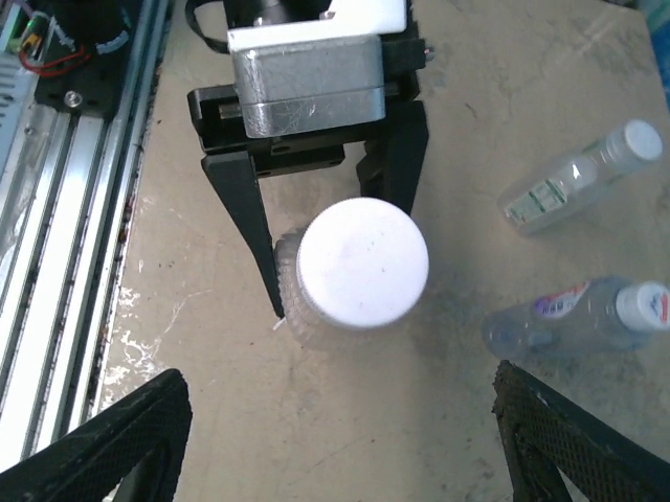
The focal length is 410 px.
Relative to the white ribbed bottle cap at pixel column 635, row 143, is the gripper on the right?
No
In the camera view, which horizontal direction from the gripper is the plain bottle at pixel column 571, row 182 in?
Right
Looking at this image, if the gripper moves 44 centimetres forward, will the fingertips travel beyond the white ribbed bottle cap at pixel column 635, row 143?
Yes
